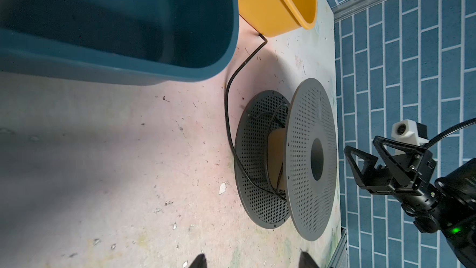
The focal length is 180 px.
The approach-axis offset between the TCP and the dark blue tub near x=117, y=31 is 8.4 cm.
The gap between the jaw tips and the yellow tub near x=277, y=3 is about 22.4 cm.
The end-effector-frame vertical offset from the gripper line to the dark blue tub near x=117, y=31 comes out to 10.3 cm up.
